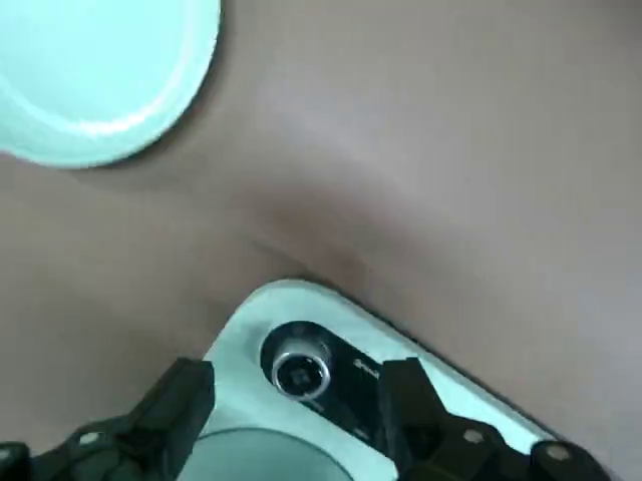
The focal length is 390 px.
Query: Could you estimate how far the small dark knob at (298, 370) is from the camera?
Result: 8.6 in.
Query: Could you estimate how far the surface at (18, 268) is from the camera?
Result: 11.1 in.
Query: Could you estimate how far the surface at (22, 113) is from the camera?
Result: 10.0 in.
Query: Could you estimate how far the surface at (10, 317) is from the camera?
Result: 11.4 in.
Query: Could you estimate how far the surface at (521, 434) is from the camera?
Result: 9.5 in.
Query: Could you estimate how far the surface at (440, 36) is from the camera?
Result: 9.7 in.
